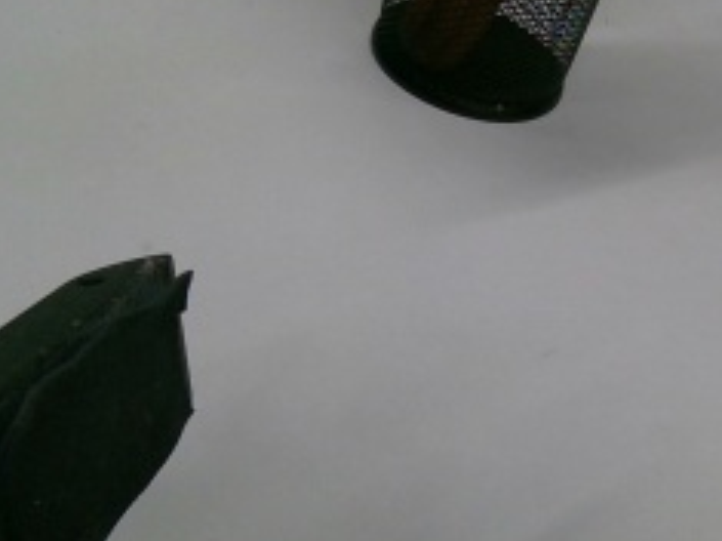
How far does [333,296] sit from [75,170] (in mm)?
81

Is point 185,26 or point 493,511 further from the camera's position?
point 185,26

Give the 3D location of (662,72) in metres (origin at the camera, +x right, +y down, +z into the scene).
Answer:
(0.149, -0.099, 0.313)

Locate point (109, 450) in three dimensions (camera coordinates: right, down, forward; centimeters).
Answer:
(-2.5, 1.9, 7.3)

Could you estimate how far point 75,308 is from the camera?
7.4 centimetres

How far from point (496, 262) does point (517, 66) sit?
0.276 feet

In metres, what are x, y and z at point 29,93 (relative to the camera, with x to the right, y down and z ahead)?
(-0.098, -0.053, 0.218)

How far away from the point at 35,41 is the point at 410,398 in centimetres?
17.3

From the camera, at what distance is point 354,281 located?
0.617 feet

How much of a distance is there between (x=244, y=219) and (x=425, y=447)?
0.275 feet

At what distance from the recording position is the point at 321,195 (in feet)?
0.69

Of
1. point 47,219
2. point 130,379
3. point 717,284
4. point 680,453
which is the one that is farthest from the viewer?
point 717,284

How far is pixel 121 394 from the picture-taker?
7.4cm

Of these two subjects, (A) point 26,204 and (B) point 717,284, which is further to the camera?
(B) point 717,284

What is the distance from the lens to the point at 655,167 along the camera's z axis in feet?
0.84

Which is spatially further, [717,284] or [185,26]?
[185,26]

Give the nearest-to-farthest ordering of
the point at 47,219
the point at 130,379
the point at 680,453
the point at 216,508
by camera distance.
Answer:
the point at 130,379, the point at 216,508, the point at 680,453, the point at 47,219

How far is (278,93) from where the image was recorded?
24.1cm

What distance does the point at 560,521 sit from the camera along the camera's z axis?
148mm

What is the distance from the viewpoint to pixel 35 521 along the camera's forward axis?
62mm

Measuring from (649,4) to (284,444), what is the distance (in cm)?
34.3

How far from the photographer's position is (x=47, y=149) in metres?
0.20

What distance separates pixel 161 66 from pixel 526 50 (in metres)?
0.13
